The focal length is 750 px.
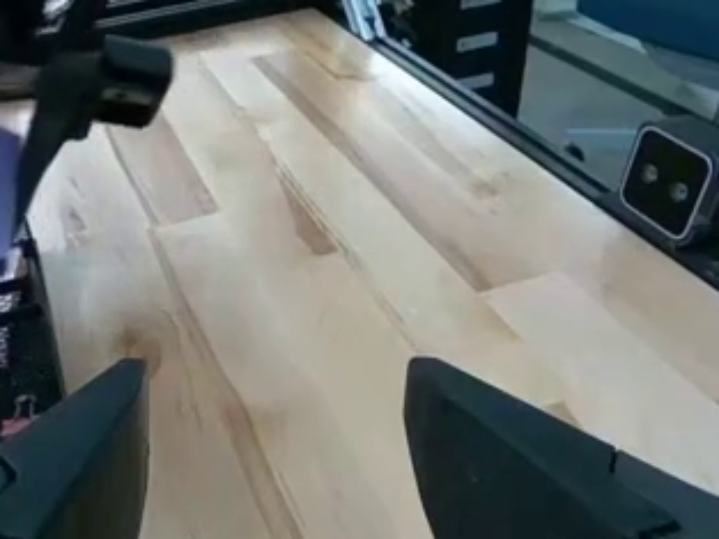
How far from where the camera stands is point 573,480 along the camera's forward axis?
0.241 feet

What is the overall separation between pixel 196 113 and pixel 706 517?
49.4 centimetres

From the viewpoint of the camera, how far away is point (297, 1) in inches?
27.17

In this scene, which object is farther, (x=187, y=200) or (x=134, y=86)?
(x=187, y=200)

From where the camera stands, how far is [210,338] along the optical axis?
0.33m

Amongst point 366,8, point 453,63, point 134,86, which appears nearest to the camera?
point 134,86

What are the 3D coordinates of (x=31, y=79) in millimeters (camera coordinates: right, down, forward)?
(-142, -83, 303)

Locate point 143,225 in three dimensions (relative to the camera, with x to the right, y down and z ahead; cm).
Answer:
(-12.1, -2.5, 40.5)

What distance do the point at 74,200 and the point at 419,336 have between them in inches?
8.97

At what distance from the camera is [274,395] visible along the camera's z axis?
0.31 metres

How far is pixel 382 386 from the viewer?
311 mm

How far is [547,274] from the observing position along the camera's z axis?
1.223ft

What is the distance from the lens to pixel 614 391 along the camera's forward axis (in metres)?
0.31

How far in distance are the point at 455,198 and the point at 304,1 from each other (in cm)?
35.2

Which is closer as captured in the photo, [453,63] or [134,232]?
[134,232]

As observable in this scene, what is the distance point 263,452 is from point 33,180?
0.488 ft

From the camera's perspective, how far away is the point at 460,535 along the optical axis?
3.64 inches

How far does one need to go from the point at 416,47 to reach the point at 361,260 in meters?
0.45

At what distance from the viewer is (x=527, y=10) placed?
0.80 metres

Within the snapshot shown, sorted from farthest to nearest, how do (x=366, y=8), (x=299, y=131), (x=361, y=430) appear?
1. (x=366, y=8)
2. (x=299, y=131)
3. (x=361, y=430)

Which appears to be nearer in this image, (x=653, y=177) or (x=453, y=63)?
(x=653, y=177)

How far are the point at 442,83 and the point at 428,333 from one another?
0.887ft

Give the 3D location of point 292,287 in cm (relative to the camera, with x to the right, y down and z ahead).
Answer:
(-3.3, 0.9, 36.2)
